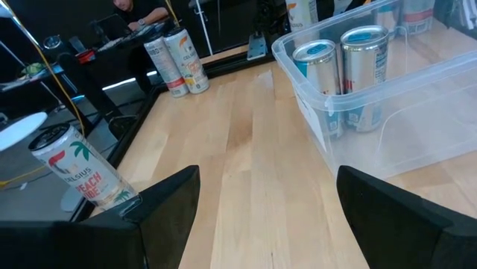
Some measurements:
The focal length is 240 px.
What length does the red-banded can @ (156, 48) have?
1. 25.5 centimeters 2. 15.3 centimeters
2

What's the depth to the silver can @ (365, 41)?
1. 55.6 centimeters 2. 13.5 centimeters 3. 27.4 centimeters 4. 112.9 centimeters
3

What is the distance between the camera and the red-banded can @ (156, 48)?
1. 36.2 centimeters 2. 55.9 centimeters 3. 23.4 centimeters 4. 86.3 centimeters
2

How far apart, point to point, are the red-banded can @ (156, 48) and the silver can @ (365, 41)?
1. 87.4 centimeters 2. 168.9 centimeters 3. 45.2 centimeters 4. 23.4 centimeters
3

